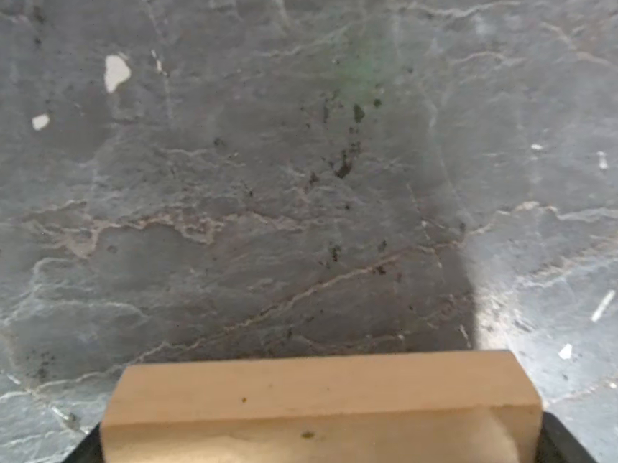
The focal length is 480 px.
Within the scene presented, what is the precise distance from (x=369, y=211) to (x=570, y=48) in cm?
4.8

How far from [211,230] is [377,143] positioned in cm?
3.7

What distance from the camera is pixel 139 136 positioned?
0.090 metres

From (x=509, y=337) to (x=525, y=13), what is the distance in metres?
0.065

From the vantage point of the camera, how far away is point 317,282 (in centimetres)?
10.3

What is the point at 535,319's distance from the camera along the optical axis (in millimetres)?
109

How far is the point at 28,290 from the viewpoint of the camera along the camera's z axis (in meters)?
0.101

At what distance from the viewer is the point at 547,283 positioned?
0.106 meters

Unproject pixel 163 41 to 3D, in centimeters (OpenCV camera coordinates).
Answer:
(-2.6, -3.2, 8.4)

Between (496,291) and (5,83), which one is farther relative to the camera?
(496,291)

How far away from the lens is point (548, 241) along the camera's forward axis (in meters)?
0.102

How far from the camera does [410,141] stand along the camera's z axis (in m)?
0.093

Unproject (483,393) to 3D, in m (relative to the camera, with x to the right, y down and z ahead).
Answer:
(0.031, 0.026, 0.088)

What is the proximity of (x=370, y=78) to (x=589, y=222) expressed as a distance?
56 millimetres

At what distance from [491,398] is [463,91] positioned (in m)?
0.052

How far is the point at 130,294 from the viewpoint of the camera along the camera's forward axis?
10.2cm

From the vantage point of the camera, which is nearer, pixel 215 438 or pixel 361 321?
pixel 215 438

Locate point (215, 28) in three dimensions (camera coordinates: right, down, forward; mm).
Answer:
(-16, -34, 83)

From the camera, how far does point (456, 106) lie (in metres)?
0.090

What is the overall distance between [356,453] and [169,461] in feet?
0.105
